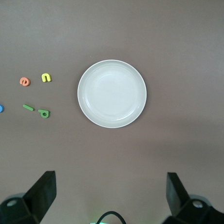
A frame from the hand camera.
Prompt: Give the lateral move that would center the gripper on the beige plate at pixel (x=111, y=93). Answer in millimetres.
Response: 26 millimetres left.

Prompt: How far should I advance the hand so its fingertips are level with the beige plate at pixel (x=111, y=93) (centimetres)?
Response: 40.8 centimetres.

